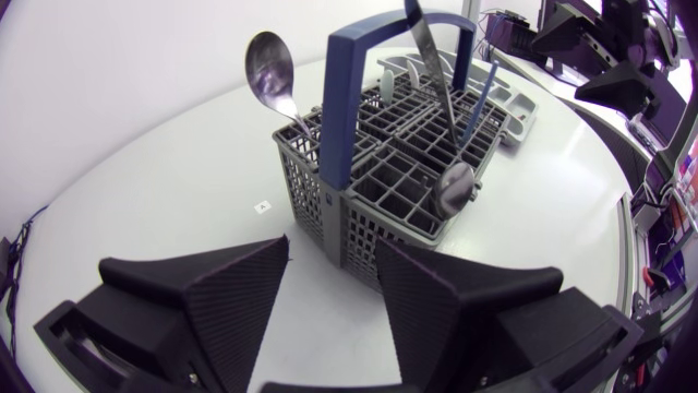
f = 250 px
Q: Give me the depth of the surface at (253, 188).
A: about 31.2 cm
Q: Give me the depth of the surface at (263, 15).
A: about 49.0 cm
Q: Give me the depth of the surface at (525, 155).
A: about 37.0 cm
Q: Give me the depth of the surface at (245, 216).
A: about 28.0 cm
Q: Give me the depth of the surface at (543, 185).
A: about 31.6 cm
